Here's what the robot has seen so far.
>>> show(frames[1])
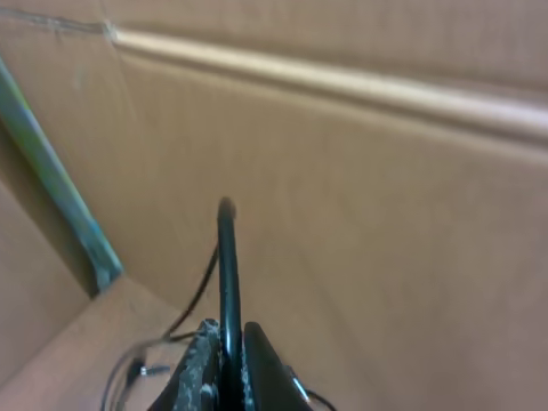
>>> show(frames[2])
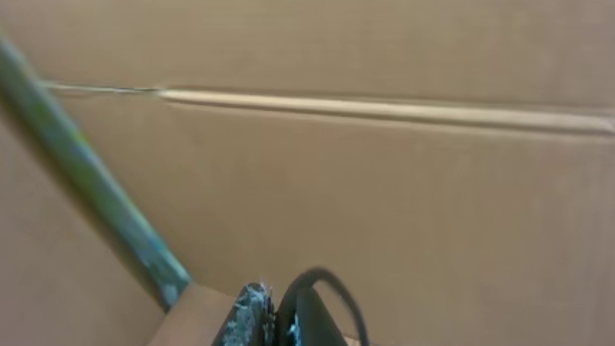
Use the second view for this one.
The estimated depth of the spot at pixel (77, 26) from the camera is 43 centimeters.
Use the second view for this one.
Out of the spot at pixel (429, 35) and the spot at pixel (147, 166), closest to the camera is the spot at pixel (429, 35).
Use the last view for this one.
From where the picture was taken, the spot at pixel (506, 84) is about 28 centimeters away.
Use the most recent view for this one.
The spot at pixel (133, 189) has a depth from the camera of 67 centimeters.
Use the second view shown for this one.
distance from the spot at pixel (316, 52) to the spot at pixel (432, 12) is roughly 9 centimeters
